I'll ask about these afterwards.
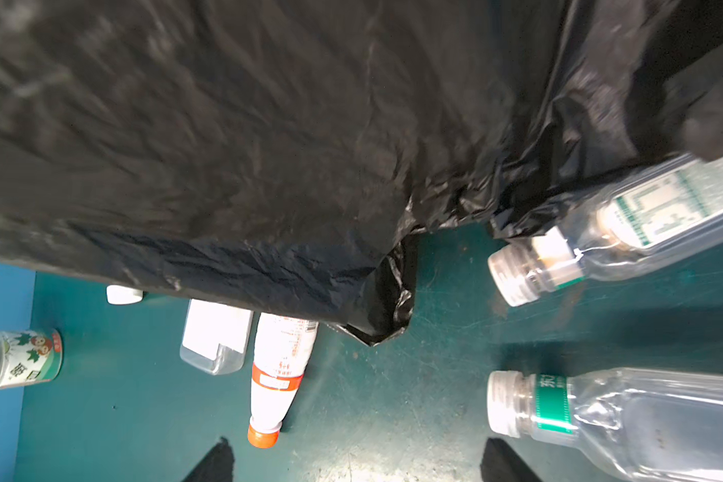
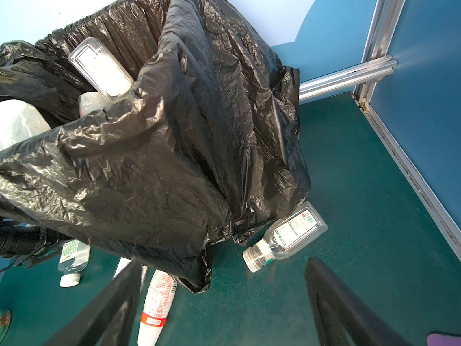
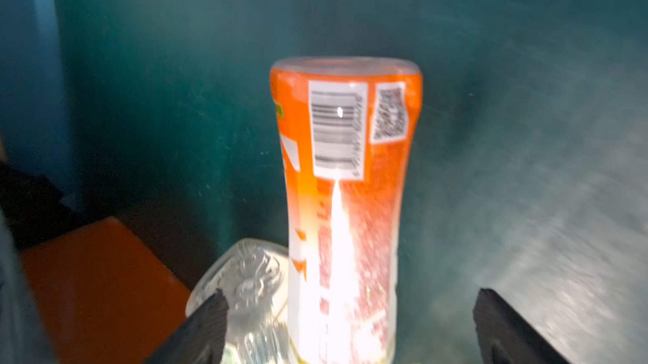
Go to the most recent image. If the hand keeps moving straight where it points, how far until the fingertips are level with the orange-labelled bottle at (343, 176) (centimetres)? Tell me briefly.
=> The orange-labelled bottle at (343, 176): 2.2 centimetres.
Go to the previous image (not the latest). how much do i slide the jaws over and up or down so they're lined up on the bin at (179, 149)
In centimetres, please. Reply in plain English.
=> 3.2 centimetres to the left and 1.7 centimetres up to line up with the bin at (179, 149).
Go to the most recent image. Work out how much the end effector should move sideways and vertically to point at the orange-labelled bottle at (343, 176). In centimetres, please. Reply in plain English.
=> 0.2 centimetres to the right and 3.6 centimetres up in the gripper's frame.
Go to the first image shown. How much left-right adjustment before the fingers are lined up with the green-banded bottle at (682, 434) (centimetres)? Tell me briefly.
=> Estimate: 17.2 centimetres to the right.
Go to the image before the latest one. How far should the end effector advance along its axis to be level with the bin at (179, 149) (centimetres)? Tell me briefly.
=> Approximately 9.9 centimetres.
